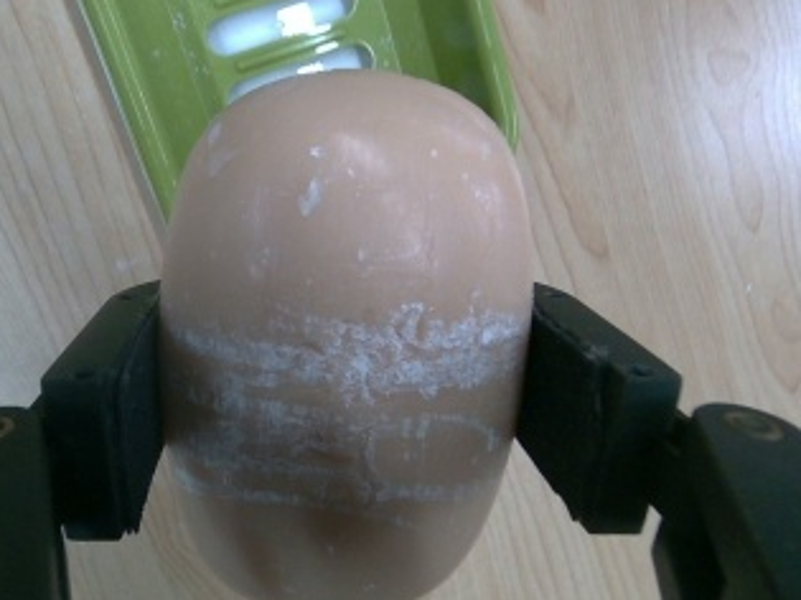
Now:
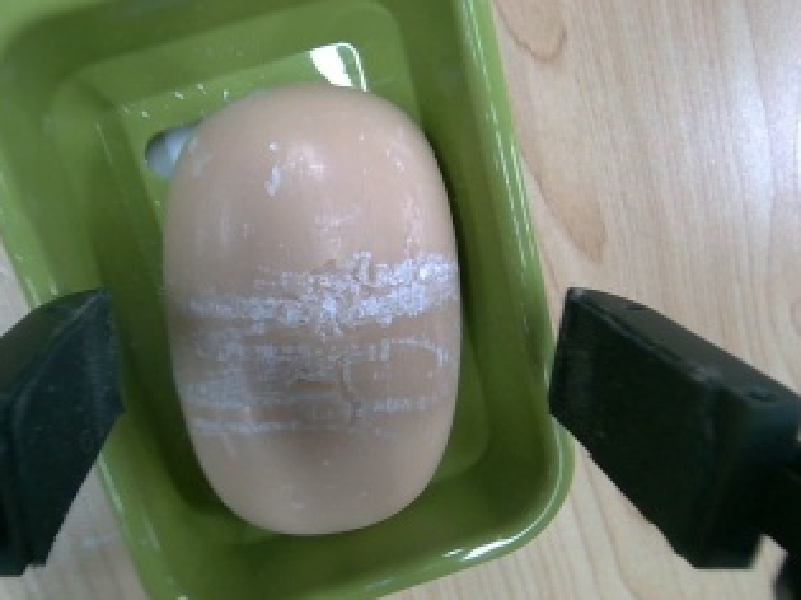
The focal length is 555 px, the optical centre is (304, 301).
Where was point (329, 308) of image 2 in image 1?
moved
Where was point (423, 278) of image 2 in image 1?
moved
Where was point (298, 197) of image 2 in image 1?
moved
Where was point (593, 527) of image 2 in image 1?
[552, 256]
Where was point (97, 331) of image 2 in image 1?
on the gripper
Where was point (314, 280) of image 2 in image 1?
moved
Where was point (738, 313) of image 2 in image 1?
[663, 59]
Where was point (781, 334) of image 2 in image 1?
[701, 78]
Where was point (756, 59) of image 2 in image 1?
out of view
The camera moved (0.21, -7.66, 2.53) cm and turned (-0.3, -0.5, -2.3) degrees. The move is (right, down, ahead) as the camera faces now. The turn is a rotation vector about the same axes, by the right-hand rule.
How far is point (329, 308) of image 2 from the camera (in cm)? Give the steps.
In image 1: it moved, so can't triangulate
Estimated depth ≈ 8.3 cm
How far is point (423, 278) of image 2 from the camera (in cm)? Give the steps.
In image 1: it moved, so can't triangulate
Estimated depth ≈ 8.6 cm
